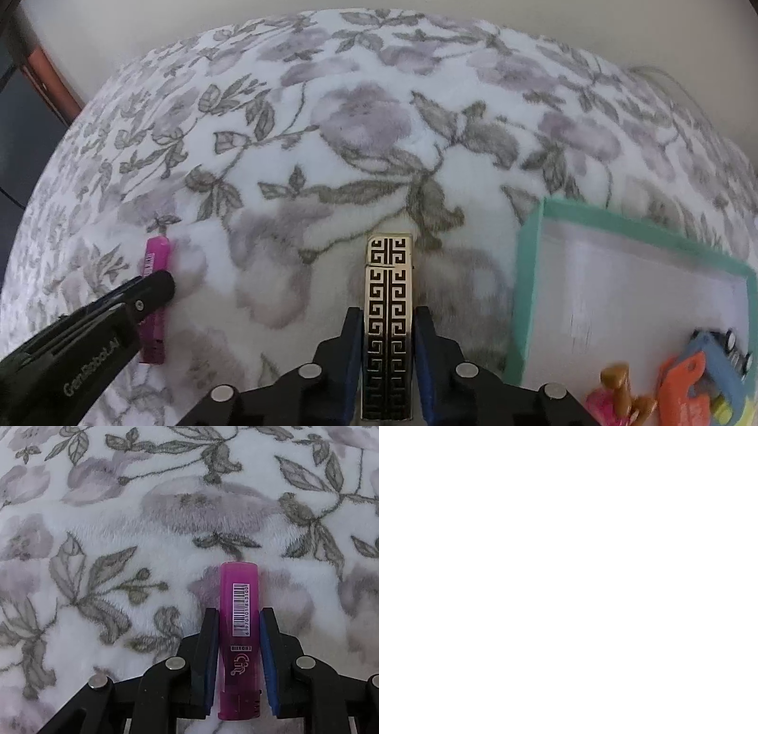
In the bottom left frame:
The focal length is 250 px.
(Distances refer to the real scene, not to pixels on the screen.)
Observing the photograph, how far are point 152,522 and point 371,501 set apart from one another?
6.32 inches

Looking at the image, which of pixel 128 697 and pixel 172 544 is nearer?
pixel 128 697

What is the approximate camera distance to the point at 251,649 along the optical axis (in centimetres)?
11.7

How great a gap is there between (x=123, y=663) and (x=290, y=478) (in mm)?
161

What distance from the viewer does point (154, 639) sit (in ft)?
0.429

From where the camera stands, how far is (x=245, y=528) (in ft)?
0.474

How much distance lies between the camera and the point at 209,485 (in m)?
0.158

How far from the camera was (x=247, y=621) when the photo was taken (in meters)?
0.120

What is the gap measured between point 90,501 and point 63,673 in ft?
0.369

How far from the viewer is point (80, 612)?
13.7cm

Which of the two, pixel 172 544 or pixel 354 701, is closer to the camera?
pixel 354 701

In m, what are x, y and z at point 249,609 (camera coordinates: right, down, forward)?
(0.029, 0.015, 0.122)

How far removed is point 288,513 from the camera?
14.3 centimetres

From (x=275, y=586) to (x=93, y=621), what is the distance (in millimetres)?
104

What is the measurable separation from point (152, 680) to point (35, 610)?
107 millimetres

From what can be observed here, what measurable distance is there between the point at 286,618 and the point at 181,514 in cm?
8.6

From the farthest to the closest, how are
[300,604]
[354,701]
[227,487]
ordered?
1. [227,487]
2. [300,604]
3. [354,701]

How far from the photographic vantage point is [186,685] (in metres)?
0.080

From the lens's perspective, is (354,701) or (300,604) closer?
(354,701)

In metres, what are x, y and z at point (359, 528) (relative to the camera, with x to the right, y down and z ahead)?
(0.115, -0.034, 0.141)

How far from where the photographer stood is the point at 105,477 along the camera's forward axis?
167mm

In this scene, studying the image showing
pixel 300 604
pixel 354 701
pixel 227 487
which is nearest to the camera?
pixel 354 701

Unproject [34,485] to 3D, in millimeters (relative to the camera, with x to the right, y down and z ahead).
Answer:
(-134, -72, 172)
